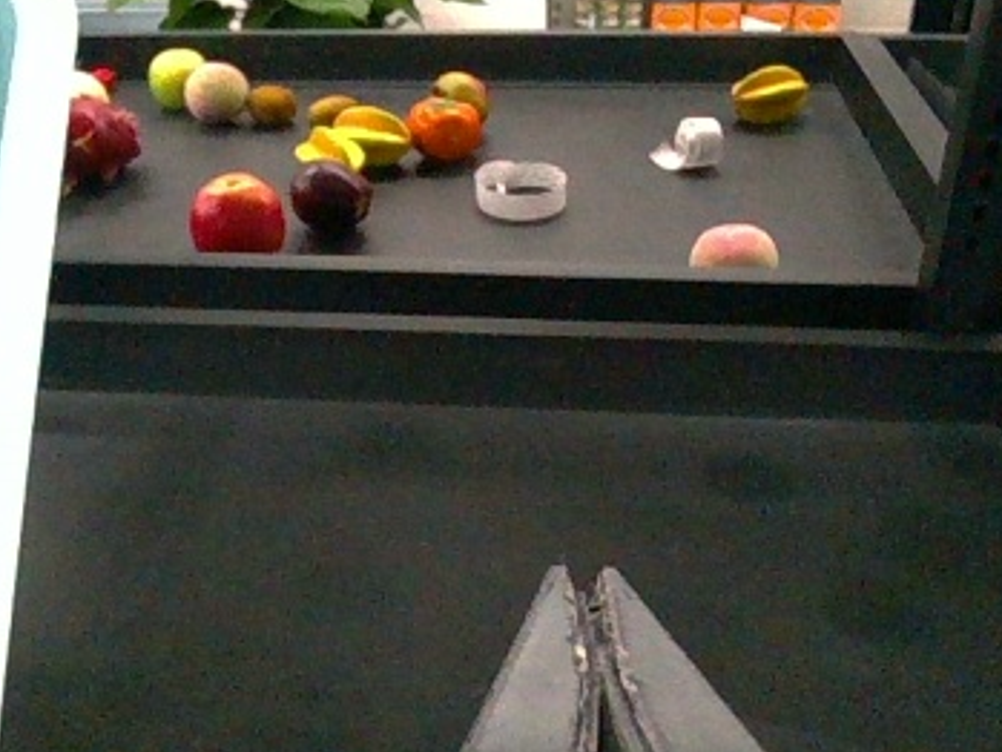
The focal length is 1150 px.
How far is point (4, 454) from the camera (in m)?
0.322
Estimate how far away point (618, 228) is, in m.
1.167
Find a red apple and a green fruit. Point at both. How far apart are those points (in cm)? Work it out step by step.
Red apple: pixel (239, 216), depth ≈ 109.4 cm
Green fruit: pixel (176, 64), depth ≈ 148.9 cm
Offset in the image plane ≈ 28.9 cm
Depth offset = 148.9 - 109.4 = 39.5 cm
Straight-line distance = √(offset in the image plane² + depth offset²) = √(28.9² + 39.5²) = 48.9 cm
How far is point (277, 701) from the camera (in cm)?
65.9
